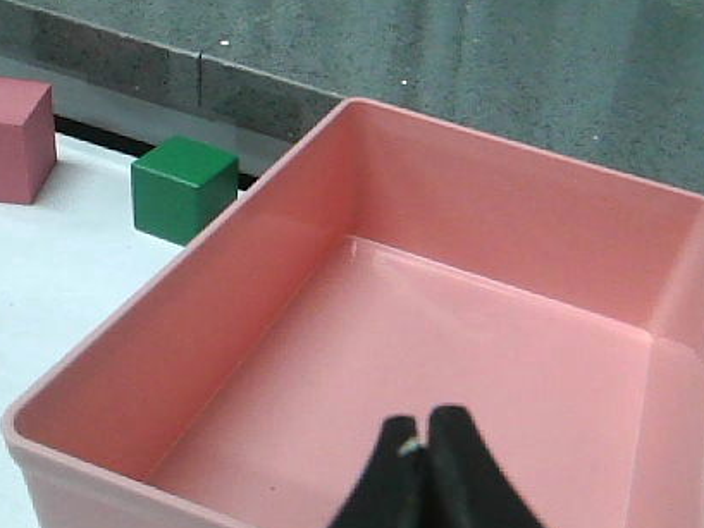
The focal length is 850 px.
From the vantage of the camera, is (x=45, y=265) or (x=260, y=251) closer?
(x=260, y=251)

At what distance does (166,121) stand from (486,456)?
0.550m

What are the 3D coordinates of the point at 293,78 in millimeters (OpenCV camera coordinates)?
(-38, -122, 559)

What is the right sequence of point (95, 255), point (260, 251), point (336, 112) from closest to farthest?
point (260, 251), point (336, 112), point (95, 255)

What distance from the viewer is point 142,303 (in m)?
0.356

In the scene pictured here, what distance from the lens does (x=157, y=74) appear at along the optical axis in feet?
1.927

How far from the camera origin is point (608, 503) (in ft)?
1.372

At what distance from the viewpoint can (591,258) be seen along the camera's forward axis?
0.522 m

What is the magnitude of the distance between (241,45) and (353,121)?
0.117m

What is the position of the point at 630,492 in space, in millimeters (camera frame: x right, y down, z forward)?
(141, 116, 424)

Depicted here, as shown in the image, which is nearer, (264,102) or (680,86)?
(264,102)

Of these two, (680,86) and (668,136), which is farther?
(680,86)

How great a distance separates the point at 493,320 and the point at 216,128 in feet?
0.773

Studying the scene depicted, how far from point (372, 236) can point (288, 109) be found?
0.101m

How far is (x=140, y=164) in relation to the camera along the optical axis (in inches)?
21.30

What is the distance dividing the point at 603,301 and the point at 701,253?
0.082 m

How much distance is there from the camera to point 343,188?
21.41 inches

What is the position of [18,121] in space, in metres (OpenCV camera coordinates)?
(-0.206, -0.089, 0.546)

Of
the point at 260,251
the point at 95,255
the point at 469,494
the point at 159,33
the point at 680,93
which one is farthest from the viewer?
the point at 680,93

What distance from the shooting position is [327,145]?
1.646 feet

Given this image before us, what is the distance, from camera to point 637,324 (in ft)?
1.748

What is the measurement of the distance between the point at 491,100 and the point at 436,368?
0.203 m

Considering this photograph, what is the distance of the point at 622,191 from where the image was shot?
49.1cm
